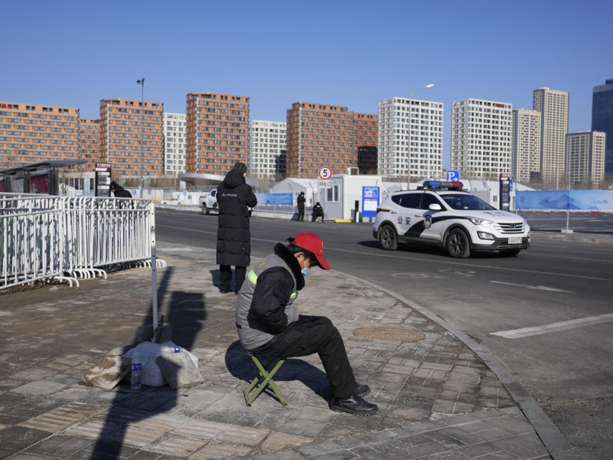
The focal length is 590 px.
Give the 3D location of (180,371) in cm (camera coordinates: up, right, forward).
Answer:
(-115, -102, 473)

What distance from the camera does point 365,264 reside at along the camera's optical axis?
13.5 m

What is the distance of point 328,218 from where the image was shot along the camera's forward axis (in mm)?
37021

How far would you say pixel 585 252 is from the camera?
54.3 ft

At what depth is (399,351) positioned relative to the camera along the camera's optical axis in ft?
19.5

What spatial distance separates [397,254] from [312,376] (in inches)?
431

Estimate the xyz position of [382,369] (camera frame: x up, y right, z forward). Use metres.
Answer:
(-1.26, 0.69, 5.29)

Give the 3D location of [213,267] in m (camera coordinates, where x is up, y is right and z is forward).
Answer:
(-0.80, -2.00, 12.62)

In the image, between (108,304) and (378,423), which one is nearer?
(378,423)

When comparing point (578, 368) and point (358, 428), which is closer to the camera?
point (358, 428)

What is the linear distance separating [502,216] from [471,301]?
6.28 metres

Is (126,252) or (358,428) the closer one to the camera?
(358,428)

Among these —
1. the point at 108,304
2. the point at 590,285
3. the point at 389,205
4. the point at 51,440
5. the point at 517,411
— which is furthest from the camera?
the point at 389,205

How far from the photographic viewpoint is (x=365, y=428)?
13.0 feet

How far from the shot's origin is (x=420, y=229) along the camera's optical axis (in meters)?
16.0

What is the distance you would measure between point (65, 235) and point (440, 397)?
25.2ft

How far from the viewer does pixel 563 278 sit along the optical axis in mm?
11149

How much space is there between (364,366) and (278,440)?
182 centimetres

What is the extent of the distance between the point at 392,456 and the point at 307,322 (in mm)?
1218

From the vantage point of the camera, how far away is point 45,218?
9.52 meters

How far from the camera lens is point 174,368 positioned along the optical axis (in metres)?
4.72

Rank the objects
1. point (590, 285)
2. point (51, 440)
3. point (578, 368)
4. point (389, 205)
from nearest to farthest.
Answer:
point (51, 440) < point (578, 368) < point (590, 285) < point (389, 205)

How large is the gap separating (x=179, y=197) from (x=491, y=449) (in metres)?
72.3
